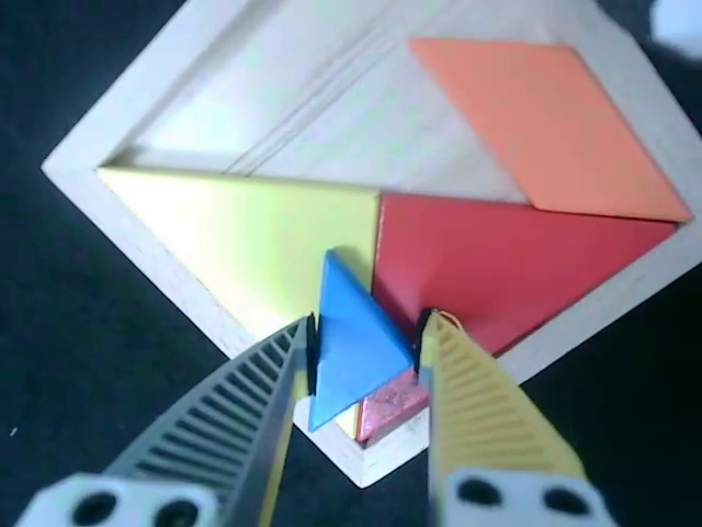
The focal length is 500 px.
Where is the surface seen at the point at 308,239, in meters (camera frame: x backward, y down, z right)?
(-0.129, -0.005, -0.008)

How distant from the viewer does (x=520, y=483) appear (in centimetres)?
7.2

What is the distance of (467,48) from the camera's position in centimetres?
11.3

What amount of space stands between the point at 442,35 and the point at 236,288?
3.18 inches

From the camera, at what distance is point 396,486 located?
0.155m

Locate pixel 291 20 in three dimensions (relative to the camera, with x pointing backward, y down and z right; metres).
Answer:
(-0.112, -0.053, -0.011)

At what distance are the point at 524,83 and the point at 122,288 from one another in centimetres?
11.8

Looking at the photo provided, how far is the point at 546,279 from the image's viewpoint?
12.7 cm

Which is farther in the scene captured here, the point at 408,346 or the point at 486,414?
the point at 408,346

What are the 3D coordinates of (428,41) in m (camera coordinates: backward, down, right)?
(-0.112, -0.048, 0.020)

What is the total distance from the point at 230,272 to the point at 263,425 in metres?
0.055

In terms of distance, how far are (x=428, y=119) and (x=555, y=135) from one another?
30 mm

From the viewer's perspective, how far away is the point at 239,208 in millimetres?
128

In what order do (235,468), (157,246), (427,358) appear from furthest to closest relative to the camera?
(157,246)
(427,358)
(235,468)

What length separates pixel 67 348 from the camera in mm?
150

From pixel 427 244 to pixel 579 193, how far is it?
38 millimetres

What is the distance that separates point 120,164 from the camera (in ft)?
0.423

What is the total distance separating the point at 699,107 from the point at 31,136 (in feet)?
0.538

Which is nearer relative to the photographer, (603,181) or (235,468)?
(235,468)

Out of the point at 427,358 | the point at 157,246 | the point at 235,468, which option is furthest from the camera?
the point at 157,246

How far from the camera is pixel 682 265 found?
123mm

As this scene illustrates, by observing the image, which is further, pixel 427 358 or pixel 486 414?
pixel 427 358

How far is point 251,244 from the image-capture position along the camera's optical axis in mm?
131
